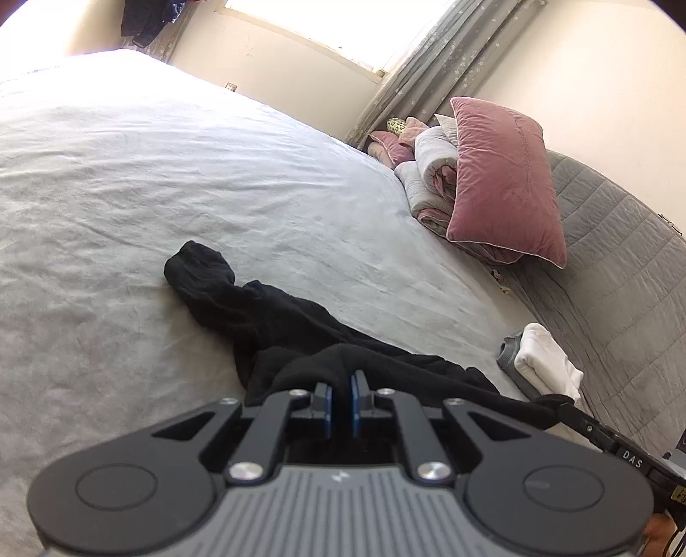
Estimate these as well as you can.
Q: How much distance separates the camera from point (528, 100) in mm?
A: About 1525 millimeters
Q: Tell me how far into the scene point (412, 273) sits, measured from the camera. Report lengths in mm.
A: About 664 millimeters
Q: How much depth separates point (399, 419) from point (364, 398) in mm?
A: About 23 millimeters
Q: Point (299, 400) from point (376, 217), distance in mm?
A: About 764 millimeters
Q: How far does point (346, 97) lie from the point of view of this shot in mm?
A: About 2071 millimeters
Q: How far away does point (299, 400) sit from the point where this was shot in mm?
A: About 101 millimeters
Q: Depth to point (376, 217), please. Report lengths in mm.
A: About 813 millimeters
